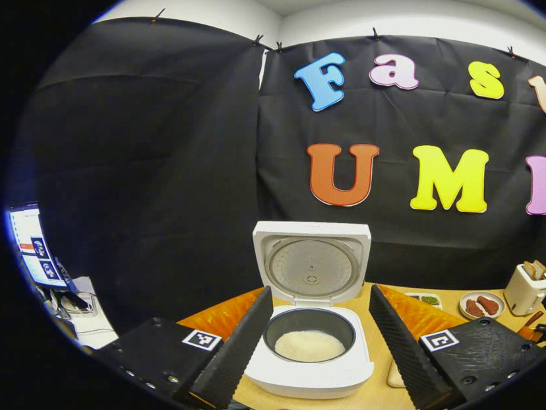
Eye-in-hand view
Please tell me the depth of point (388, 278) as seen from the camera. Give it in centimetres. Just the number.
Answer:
73.4
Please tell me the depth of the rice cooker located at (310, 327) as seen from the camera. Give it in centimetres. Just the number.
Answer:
43.1
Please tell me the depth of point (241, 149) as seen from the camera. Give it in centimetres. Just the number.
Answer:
94.0
